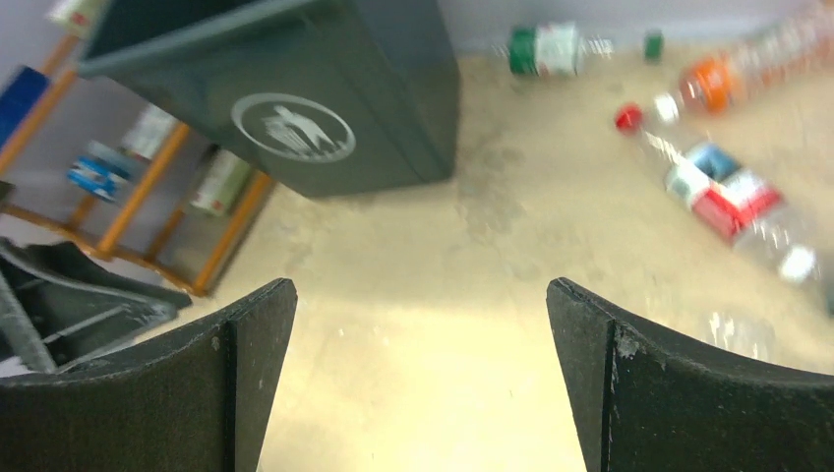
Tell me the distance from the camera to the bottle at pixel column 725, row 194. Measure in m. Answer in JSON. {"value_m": 0.411}
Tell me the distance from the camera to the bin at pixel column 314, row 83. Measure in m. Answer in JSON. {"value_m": 0.405}
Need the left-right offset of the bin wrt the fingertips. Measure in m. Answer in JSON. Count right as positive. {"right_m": -0.104}
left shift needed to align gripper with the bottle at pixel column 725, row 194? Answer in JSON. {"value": false}
